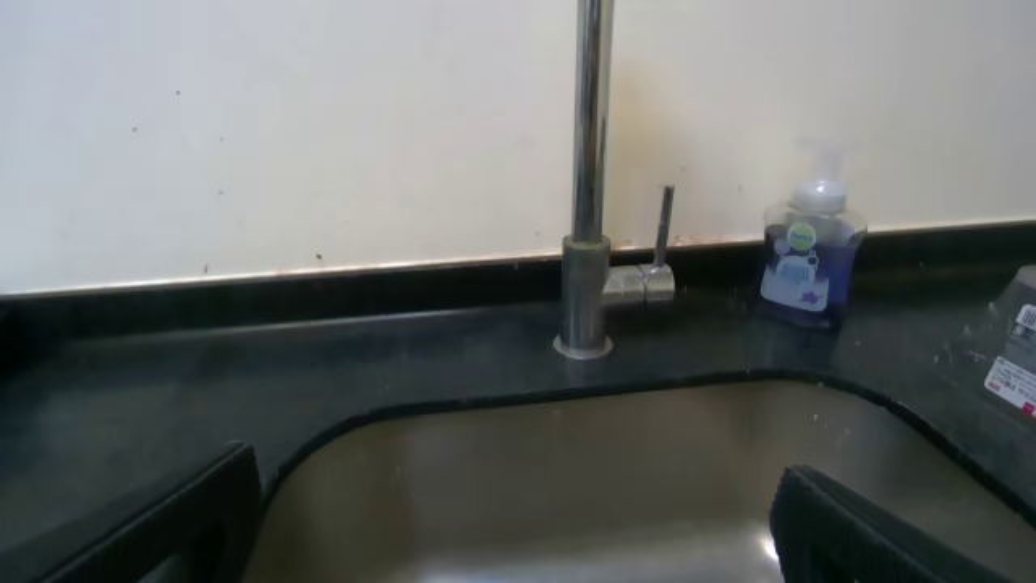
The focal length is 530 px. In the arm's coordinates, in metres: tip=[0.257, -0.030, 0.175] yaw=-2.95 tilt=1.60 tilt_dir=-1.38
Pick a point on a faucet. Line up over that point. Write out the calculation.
Faucet: at (591, 180)
Going straight down, the gripper lands: below the image
Error right in the image ~ 0.049 m
Error up in the image ~ 0.314 m
Image right, in the arm's axes = (cos(yaw), sin(yaw)) = (cos(-2.95), sin(-2.95)) = (-0.982, -0.190)
Image up, in the arm's axes = (-sin(yaw), cos(yaw)) = (0.190, -0.982)
Move = error right * image right + error up * image up = 0.049 * (-0.982, -0.190) + 0.314 * (0.190, -0.982) = (0.012, -0.318) m
New position = tip + move = (0.257, -0.030) + (0.012, -0.318) = (0.269, -0.348) m
Distance to move = sqrt(0.012**2 + (-0.318)**2) = 0.318 m
Lined up before moving (within 0.02 m)? 0.318 >= 0.02, so no
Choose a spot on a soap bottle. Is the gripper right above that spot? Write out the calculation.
Soap bottle: at (808, 250)
Going straight down, the gripper lands: below the image
Error right in the image ~ 0.241 m
Error up in the image ~ 0.361 m
Image right, in the arm's axes = (cos(yaw), sin(yaw)) = (cos(-2.95), sin(-2.95)) = (-0.982, -0.190)
Image up, in the arm's axes = (-sin(yaw), cos(yaw)) = (0.190, -0.982)
Move = error right * image right + error up * image up = 0.241 * (-0.982, -0.190) + 0.361 * (0.190, -0.982) = (-0.168, -0.400) m
New position = tip + move = (0.257, -0.030) + (-0.168, -0.400) = (0.089, -0.430) m
Distance to move = sqrt((-0.168)**2 + (-0.400)**2) = 0.434 m
Lined up (within 0.02 m)? 0.434 >= 0.02, so no
